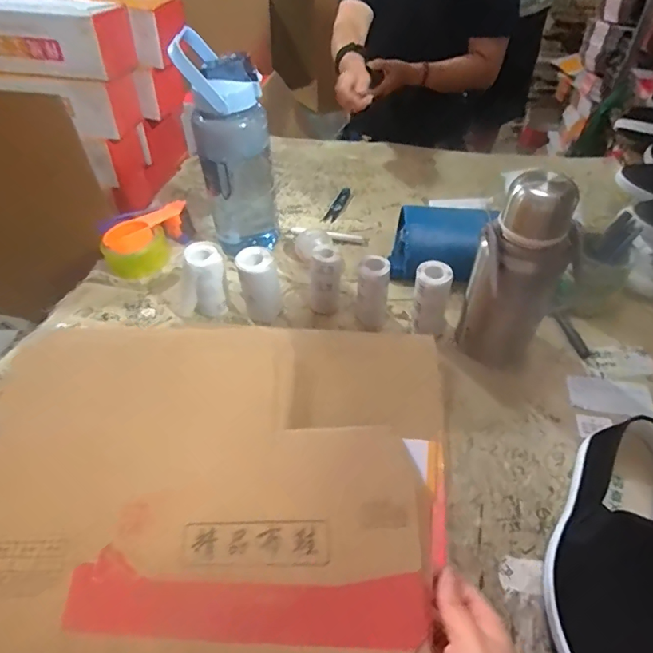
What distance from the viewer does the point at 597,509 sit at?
442mm

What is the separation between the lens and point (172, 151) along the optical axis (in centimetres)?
123.1

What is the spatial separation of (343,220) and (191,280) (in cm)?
34.3

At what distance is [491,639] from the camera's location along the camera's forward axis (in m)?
0.314

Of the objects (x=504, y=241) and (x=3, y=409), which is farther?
(x=3, y=409)

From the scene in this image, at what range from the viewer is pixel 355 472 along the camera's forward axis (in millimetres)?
396

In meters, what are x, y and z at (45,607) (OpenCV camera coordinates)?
(-0.243, 0.243, 0.399)

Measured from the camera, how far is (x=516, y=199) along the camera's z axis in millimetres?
487

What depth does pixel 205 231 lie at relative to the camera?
0.862 metres

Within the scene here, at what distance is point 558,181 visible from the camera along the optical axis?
0.461 meters

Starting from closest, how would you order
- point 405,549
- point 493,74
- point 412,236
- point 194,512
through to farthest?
point 405,549 → point 194,512 → point 412,236 → point 493,74

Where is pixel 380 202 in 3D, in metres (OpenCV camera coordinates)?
(0.105, -0.243, 0.901)

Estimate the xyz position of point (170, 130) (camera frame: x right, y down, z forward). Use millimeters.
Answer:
(-403, -506, 1191)

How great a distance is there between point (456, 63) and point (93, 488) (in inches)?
47.32

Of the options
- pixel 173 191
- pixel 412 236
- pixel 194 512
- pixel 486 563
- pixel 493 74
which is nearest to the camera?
pixel 194 512

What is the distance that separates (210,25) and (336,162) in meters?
0.936

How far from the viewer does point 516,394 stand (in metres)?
0.586

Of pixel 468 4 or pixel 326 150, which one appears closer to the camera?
pixel 326 150

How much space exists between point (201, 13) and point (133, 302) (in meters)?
1.275

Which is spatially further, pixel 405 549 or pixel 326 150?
pixel 326 150

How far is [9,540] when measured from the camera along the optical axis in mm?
429

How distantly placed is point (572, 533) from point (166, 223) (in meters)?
0.725

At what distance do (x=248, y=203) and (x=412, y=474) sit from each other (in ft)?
1.850
